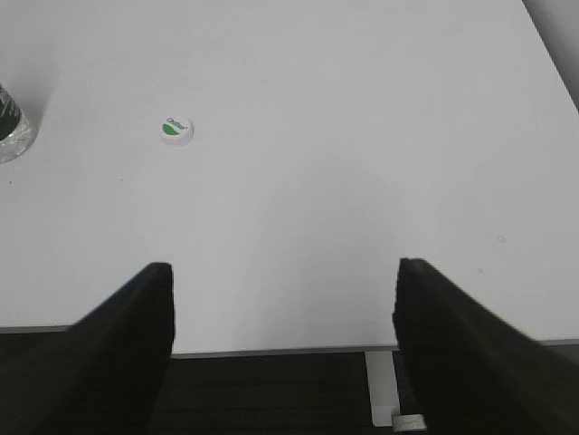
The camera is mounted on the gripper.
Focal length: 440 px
Question: Tell me whether the jaws would still fall short of the bottle once pushed 20in along their axis.
Answer: no

Question: From the tips of the fingers, how far forward along the approach axis is the white cap? Use inches. Number only.
Answer: 13.2

Question: How far is the white cap displaced sideways from the gripper fingers? Use inches.
Answer: left 4.1

